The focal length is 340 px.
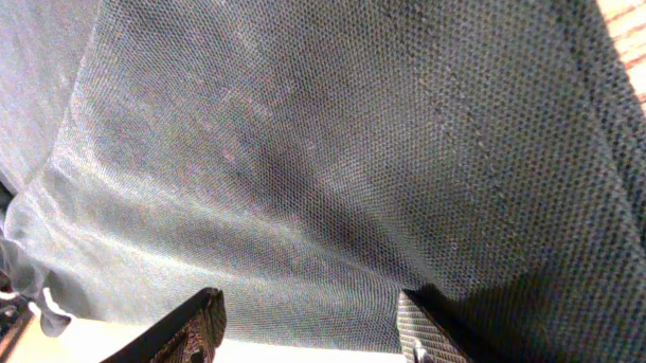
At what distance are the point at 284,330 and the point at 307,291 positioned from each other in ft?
0.110

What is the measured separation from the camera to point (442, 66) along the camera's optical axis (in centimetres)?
6.0

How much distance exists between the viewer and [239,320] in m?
0.157

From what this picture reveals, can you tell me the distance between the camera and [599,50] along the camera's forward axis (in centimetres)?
4.9

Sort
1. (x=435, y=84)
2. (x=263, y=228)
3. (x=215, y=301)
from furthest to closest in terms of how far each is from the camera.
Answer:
(x=263, y=228)
(x=215, y=301)
(x=435, y=84)

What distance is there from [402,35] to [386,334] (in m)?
0.085

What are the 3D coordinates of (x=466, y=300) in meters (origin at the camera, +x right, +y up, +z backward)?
(0.033, -0.027, -0.080)

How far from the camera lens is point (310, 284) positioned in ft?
0.372

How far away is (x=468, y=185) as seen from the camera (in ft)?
0.218

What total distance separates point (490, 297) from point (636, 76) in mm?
49

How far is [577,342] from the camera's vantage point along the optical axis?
0.067 metres

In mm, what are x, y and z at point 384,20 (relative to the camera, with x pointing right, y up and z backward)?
(11, 29, -63)

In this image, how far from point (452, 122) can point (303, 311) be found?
0.090m

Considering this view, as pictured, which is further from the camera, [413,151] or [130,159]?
[130,159]

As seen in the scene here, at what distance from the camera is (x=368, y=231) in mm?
88

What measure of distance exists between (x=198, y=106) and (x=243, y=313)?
9.7cm

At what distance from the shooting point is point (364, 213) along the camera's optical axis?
85 millimetres

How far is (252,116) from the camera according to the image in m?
0.092

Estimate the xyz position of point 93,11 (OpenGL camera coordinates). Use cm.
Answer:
(-7.3, 5.5, -10.7)

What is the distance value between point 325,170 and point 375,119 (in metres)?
0.021

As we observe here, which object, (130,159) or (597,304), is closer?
(597,304)

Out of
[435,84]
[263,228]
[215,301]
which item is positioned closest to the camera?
[435,84]
